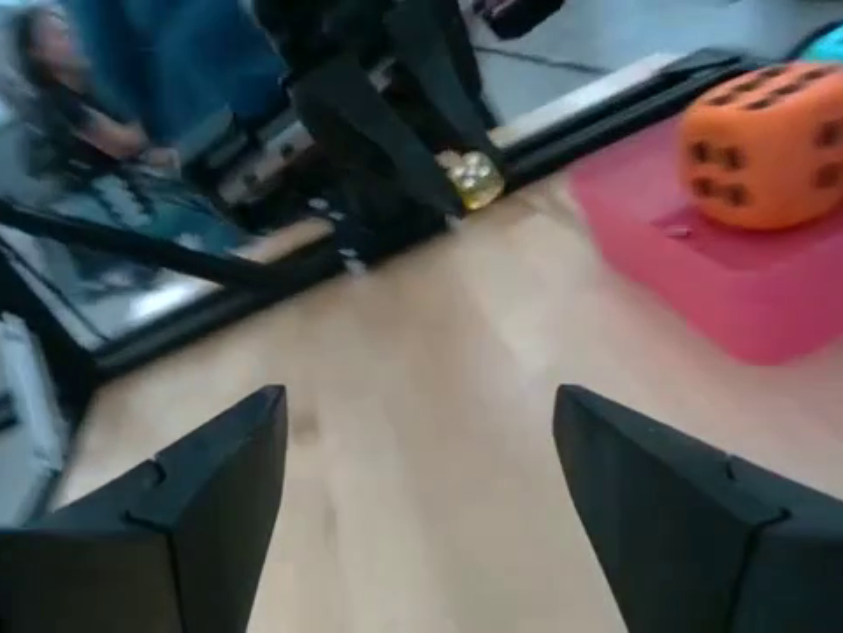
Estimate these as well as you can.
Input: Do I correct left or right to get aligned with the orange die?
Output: right
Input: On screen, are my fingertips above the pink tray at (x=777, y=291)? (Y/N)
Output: N
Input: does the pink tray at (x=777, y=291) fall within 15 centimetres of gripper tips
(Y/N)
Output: N
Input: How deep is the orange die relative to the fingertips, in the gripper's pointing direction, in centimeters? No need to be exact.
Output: 24 centimetres
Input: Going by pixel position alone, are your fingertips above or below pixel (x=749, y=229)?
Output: below
